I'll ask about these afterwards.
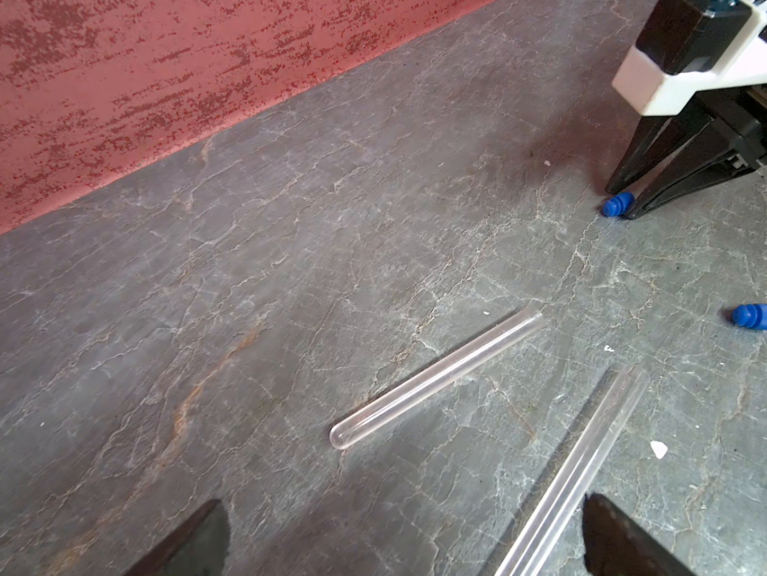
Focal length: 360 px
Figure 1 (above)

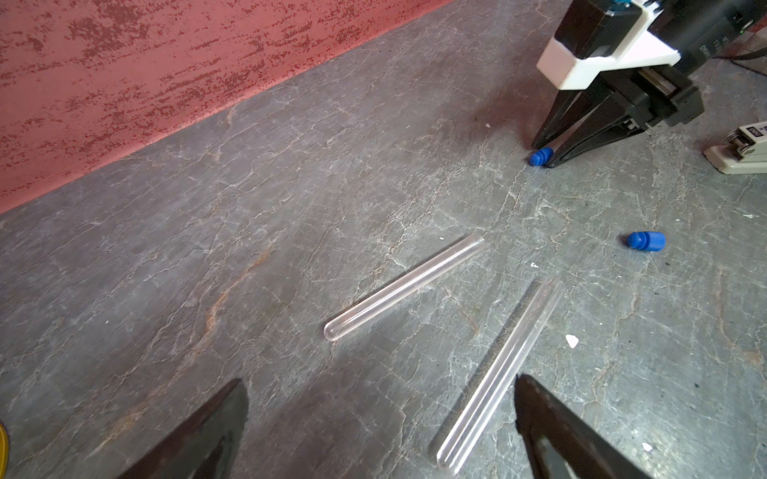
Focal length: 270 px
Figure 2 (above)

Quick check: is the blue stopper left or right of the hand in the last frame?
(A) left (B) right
(B) right
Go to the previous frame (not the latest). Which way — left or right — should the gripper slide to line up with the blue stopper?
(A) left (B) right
(B) right
